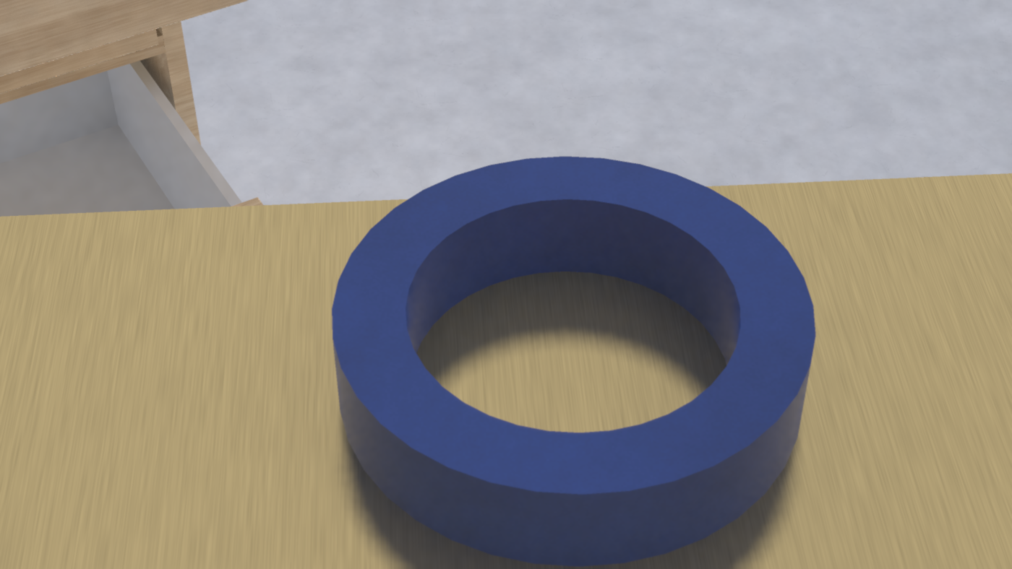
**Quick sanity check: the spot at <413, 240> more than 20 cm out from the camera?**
yes

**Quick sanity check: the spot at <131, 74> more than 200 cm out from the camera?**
no

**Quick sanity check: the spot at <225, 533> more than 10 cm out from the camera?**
yes

